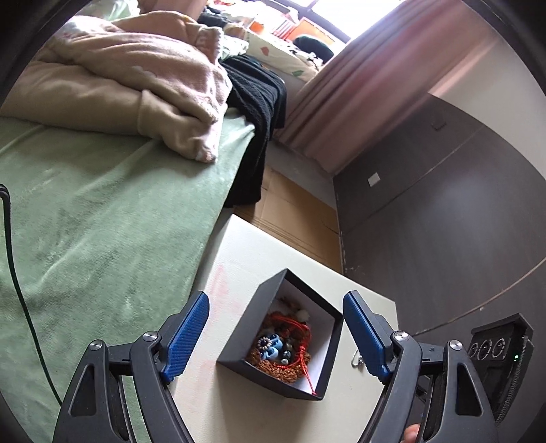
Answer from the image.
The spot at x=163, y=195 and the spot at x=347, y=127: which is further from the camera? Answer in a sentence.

Checking the spot at x=163, y=195 against the spot at x=347, y=127, the farther from the camera turns out to be the spot at x=347, y=127.

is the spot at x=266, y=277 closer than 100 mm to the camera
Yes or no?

no

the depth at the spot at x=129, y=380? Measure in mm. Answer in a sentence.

Looking through the camera, the spot at x=129, y=380 is about 123 mm away.

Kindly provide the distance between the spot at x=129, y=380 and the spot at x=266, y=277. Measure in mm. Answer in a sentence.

A straight line from the spot at x=129, y=380 to the spot at x=266, y=277 would be 211 mm long.

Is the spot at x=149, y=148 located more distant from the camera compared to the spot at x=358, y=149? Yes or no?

no

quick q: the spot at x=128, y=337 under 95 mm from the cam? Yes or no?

no

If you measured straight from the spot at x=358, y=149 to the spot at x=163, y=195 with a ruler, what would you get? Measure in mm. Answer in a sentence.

The estimated distance from the spot at x=163, y=195 to the spot at x=358, y=149 is 1549 mm.

